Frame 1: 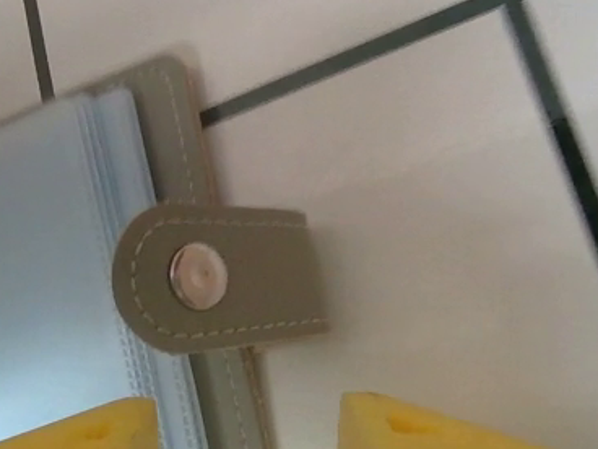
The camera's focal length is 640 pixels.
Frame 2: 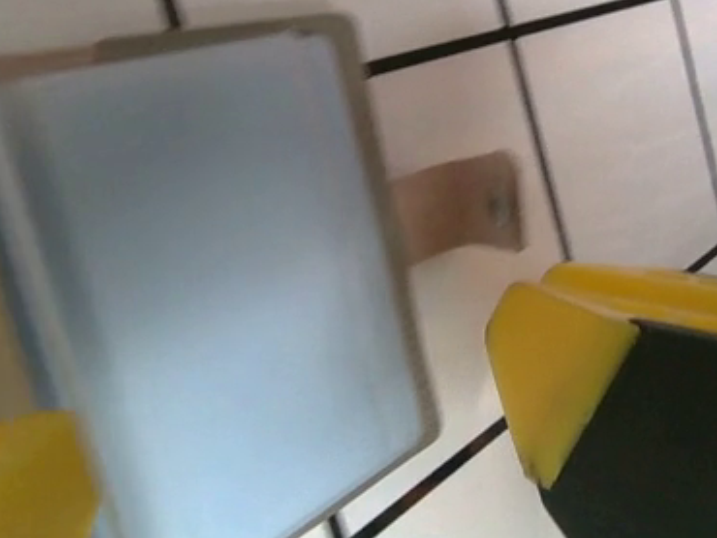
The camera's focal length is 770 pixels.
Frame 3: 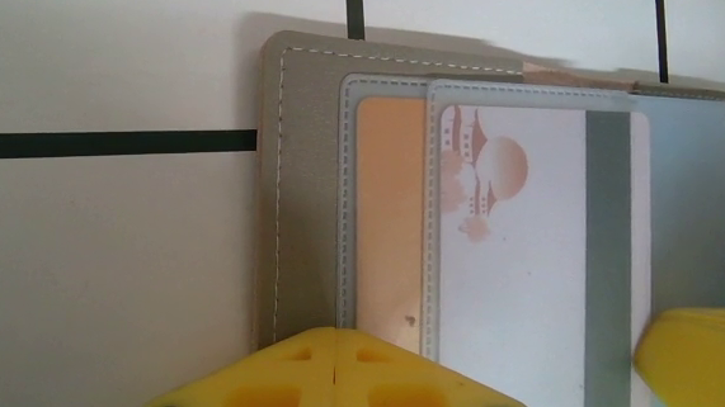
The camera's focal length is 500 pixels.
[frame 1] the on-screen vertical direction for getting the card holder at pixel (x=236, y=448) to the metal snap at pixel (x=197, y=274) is up
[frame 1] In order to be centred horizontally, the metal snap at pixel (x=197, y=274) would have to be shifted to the right.
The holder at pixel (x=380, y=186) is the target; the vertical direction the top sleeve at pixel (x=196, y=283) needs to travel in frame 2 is up.
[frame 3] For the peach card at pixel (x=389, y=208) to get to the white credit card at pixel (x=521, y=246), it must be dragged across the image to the right.
